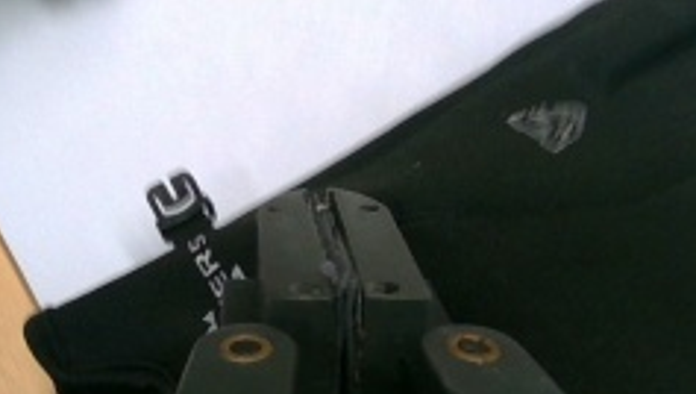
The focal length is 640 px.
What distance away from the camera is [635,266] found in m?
0.166

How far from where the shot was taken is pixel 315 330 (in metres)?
0.081

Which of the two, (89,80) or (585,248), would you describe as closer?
(585,248)

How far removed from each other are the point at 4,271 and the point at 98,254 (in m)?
0.038

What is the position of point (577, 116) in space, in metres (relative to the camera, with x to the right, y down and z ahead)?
(0.063, -0.022, 0.188)

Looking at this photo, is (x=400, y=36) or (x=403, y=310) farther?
(x=400, y=36)

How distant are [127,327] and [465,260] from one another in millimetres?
89

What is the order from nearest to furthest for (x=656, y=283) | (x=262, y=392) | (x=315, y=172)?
(x=262, y=392)
(x=656, y=283)
(x=315, y=172)

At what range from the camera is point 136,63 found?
0.717 ft

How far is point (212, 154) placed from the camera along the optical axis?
0.197 meters

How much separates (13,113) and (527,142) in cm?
16.8

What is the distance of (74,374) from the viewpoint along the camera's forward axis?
0.506 ft

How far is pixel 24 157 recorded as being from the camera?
20.0 centimetres

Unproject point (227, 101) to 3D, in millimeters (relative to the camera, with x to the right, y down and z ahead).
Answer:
(-40, -31, 208)

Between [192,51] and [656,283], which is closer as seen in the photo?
[656,283]

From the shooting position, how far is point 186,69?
21.6cm

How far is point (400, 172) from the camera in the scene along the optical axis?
0.181 m

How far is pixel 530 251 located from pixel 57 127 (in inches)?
6.03

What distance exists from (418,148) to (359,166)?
1.7 centimetres

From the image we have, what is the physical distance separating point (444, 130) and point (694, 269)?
0.070 metres

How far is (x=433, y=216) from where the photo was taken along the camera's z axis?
174 millimetres

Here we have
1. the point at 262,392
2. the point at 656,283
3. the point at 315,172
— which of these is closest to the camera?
the point at 262,392

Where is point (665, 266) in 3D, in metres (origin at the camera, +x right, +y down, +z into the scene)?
(0.075, 0.017, 0.164)
